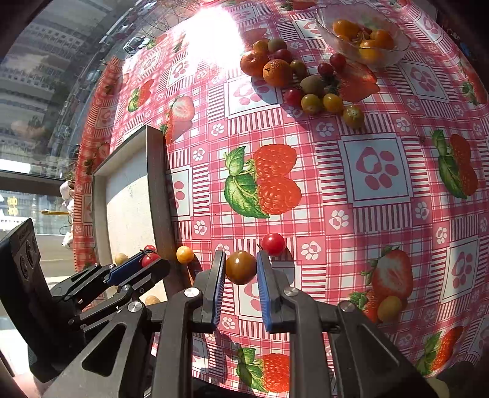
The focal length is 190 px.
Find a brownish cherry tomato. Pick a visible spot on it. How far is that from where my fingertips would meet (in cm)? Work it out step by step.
Where the fingertips would meet: pixel (241, 261), depth ~ 12.9 cm
Brownish cherry tomato: pixel (240, 267), depth ~ 11.2 cm
Forward = object depth - fingertip depth = 11.2 - 12.9 = -1.7 cm
Right of the fingertips ~ -0.1 cm
Down from the fingertips ~ -0.1 cm
Distance = sqrt(forward**2 + right**2 + down**2) = sqrt((-1.7)**2 + (-0.1)**2 + (-0.1)**2) = 1.7 cm
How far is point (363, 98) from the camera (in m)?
0.147
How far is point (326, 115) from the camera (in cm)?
16.5
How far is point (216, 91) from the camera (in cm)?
22.6
